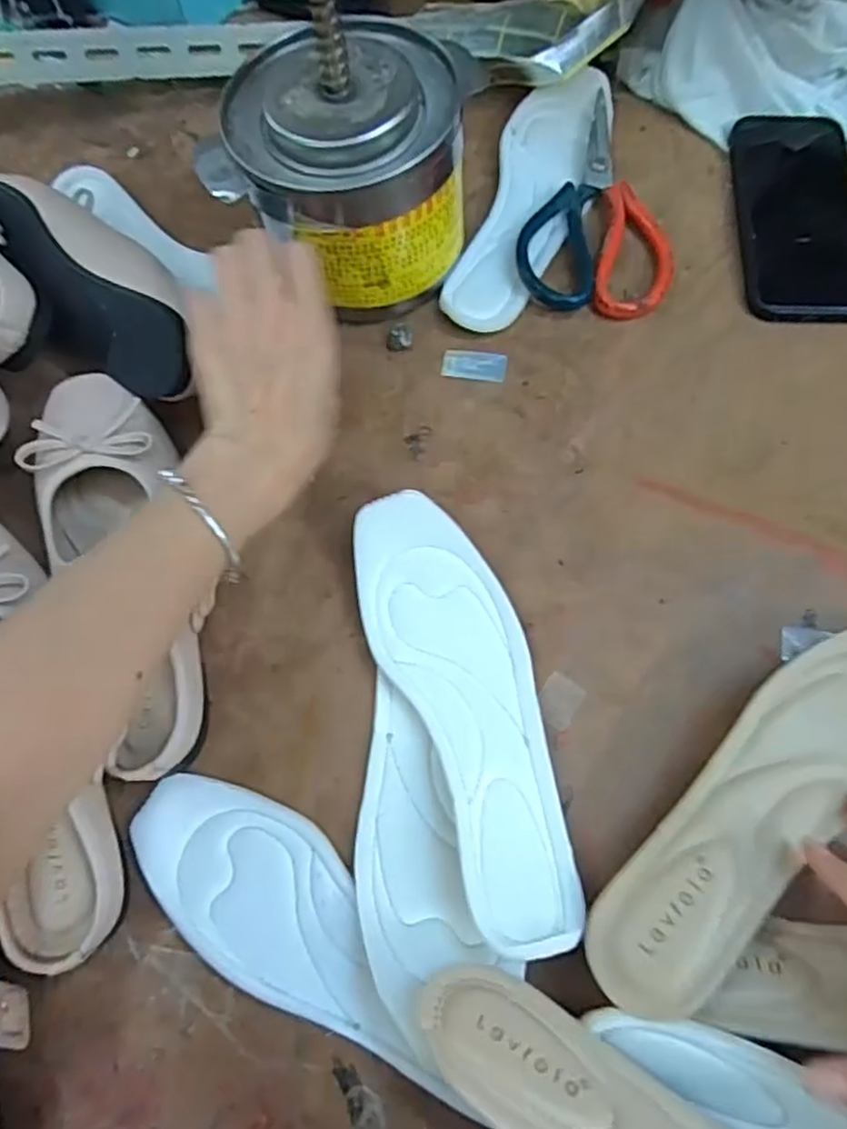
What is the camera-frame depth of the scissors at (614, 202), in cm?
48.8
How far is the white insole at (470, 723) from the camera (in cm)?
36.7
